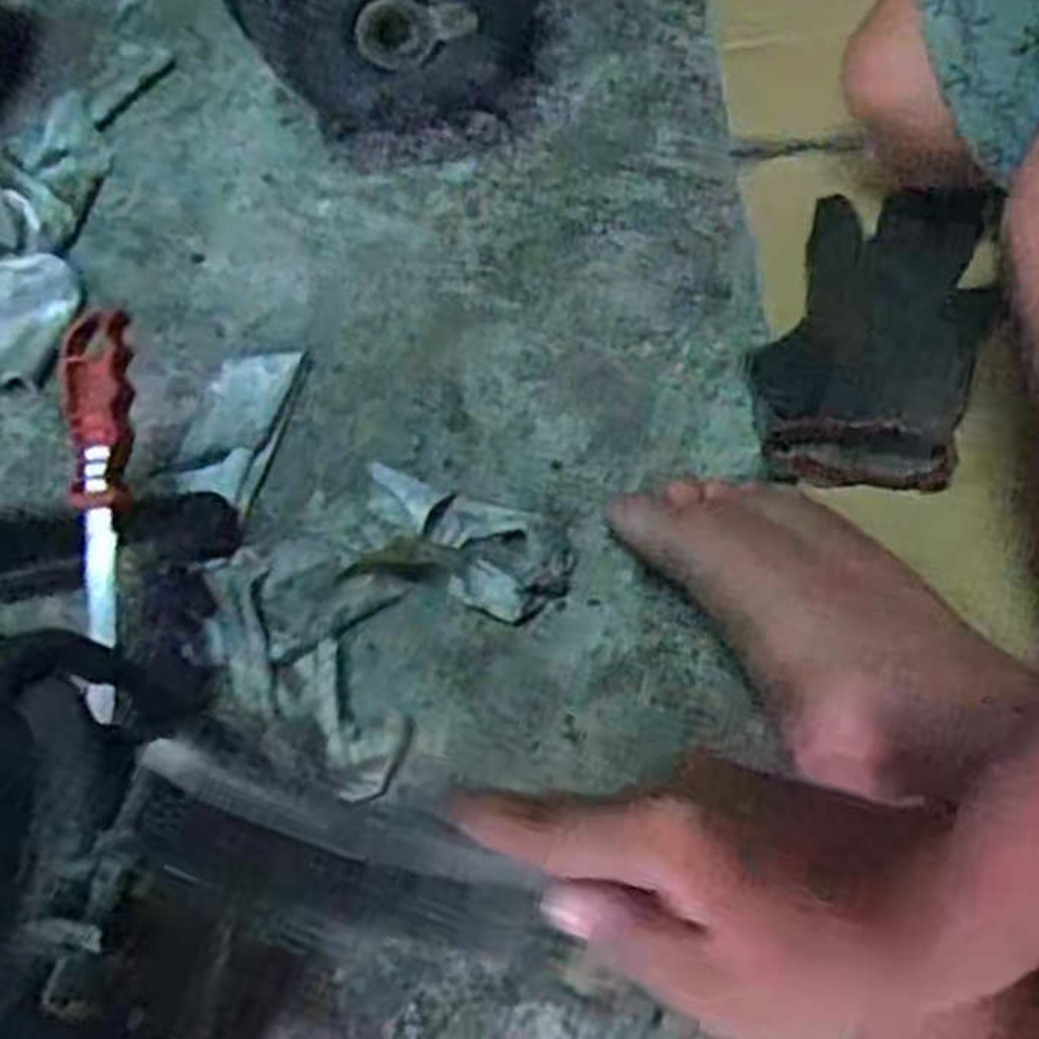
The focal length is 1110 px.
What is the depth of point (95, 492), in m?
0.496
